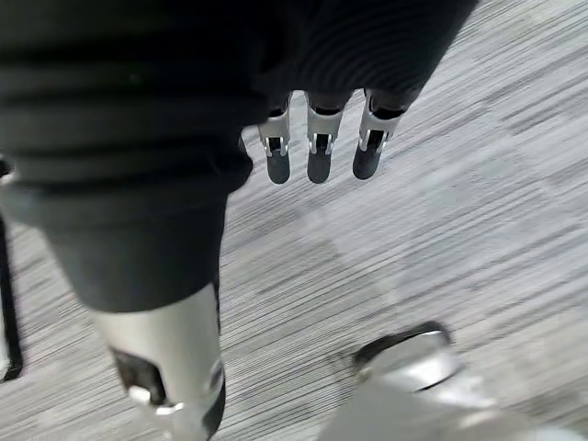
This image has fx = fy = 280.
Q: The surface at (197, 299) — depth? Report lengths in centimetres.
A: 6.6 centimetres
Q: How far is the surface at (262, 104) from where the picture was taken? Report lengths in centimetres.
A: 5.6 centimetres
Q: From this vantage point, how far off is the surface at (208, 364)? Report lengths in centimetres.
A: 7.6 centimetres
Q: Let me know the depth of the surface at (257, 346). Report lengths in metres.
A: 0.598 metres
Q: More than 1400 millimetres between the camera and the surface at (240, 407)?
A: no
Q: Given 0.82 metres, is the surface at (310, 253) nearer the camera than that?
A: yes
